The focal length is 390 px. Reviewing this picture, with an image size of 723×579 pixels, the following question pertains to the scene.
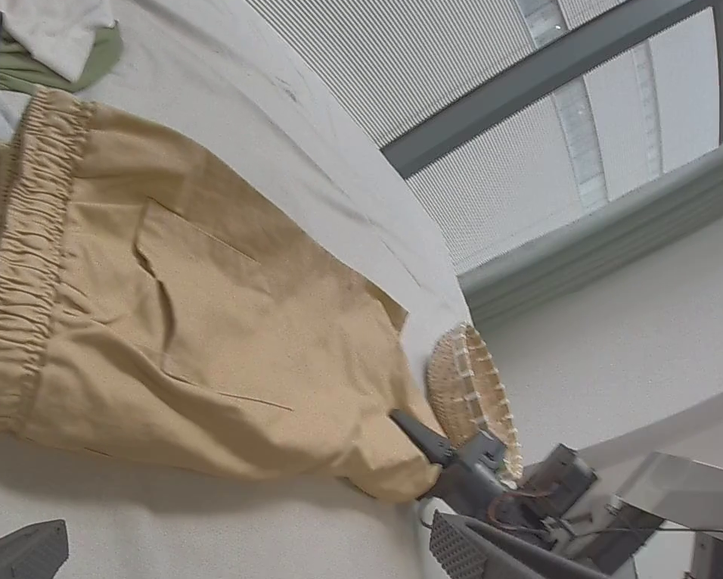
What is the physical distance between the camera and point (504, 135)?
147.2 cm

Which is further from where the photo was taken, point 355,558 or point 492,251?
point 492,251

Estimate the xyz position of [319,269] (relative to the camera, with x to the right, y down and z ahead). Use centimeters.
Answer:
(-4.0, -2.0, 38.3)

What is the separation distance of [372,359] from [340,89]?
116.0 centimetres

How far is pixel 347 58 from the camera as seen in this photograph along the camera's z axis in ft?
3.96

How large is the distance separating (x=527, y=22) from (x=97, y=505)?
5.463 feet

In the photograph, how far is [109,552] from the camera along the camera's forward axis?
0.13m

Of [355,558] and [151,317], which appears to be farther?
[355,558]

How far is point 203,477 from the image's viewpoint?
19.5cm

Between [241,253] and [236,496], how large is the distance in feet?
0.56

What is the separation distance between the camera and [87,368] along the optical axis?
0.397 ft

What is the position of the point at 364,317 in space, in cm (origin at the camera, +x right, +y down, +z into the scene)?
(0.4, 3.1, 44.1)

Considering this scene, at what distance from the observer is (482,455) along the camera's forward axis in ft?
1.31

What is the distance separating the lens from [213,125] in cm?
38.6

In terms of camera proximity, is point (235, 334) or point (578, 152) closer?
point (235, 334)

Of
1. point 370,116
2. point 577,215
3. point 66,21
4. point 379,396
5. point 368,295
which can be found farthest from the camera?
point 577,215

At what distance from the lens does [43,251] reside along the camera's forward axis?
0.12m

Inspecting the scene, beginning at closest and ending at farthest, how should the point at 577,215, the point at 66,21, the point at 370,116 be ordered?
the point at 66,21, the point at 370,116, the point at 577,215

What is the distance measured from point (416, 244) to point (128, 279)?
3.029 ft

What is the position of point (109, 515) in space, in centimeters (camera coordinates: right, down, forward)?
(-11.1, 10.6, 13.7)

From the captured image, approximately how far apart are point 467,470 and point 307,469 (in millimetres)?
207

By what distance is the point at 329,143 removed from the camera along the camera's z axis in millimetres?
757

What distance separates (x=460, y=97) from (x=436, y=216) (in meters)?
0.50
